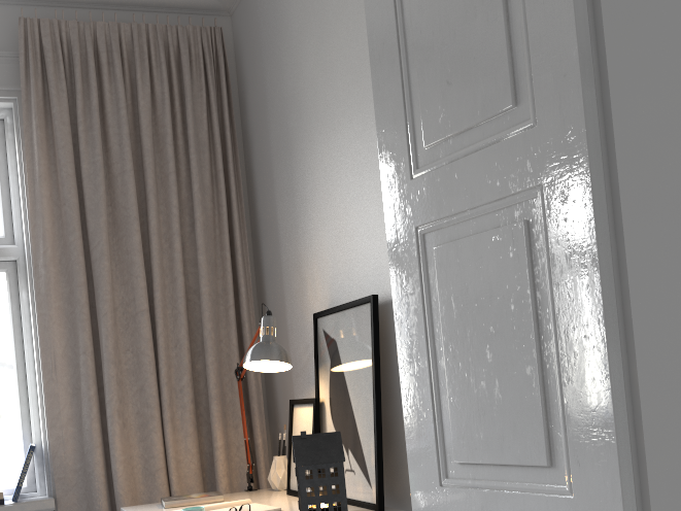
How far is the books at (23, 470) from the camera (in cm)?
346.7
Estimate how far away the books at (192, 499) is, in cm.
323.5
